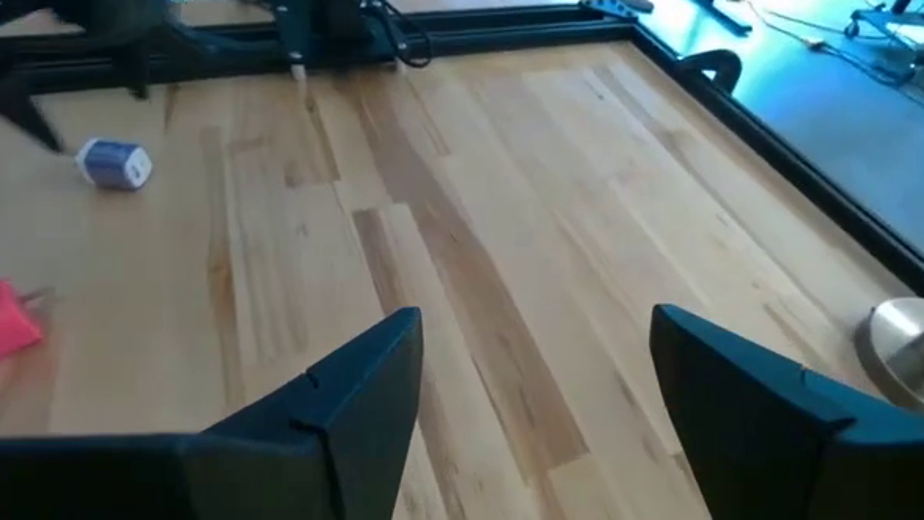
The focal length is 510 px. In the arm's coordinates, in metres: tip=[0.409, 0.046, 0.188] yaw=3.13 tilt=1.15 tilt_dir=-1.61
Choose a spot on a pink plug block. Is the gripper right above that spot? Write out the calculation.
Pink plug block: pixel (11, 329)
Where the gripper would land: below the image
Error right in the image ≈ -0.275 m
Error up in the image ≈ 0.098 m
Image right, in the arm's axes = (cos(yaw), sin(yaw)) = (cos(3.13), sin(3.13)) = (-1.000, 0.012)
Image up, in the arm's axes = (-sin(yaw), cos(yaw)) = (-0.012, -1.000)
Move = error right × image right + error up × image up = -0.275 × (-1.000, 0.012) + 0.098 × (-0.012, -1.000) = (0.274, -0.101) m
Target = tip + move = (0.409, 0.046) + (0.274, -0.101) = (0.683, -0.055) m
Distance to move = √(0.274² + (-0.101)²) = 0.292 m
Lined up (within 0.02 m)? 0.292 ≥ 0.02, so no
